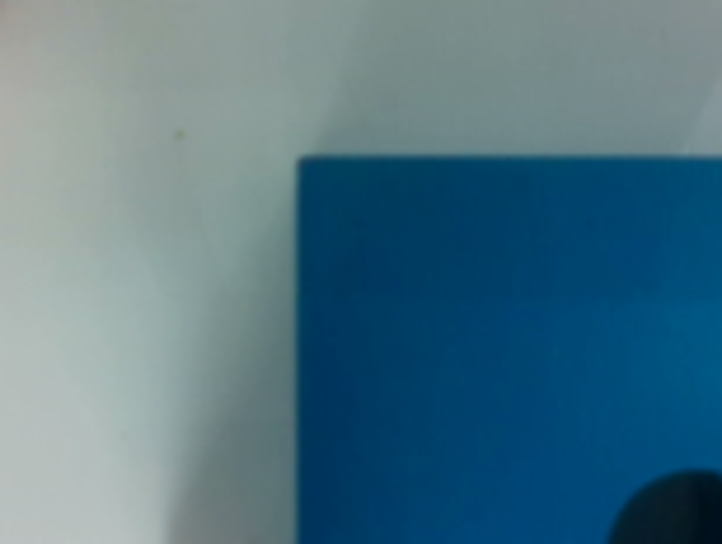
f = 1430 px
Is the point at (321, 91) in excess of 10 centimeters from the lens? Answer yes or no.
yes
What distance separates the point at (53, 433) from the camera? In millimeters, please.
150 millimeters
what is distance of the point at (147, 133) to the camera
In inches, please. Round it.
6 inches
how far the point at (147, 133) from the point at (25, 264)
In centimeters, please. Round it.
2 centimeters
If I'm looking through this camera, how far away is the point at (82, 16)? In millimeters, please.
149 millimeters
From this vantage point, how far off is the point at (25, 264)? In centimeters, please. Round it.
15 centimeters
